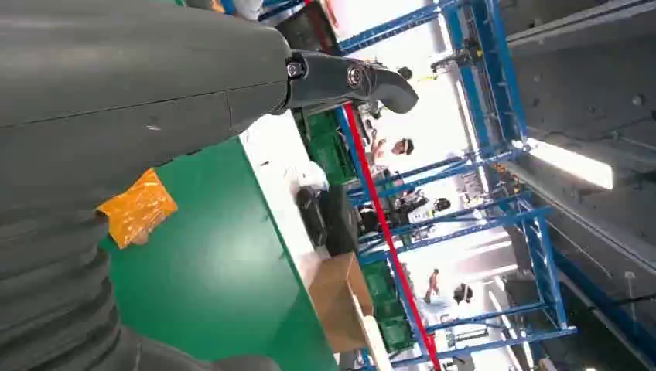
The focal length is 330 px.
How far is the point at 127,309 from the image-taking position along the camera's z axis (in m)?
0.38
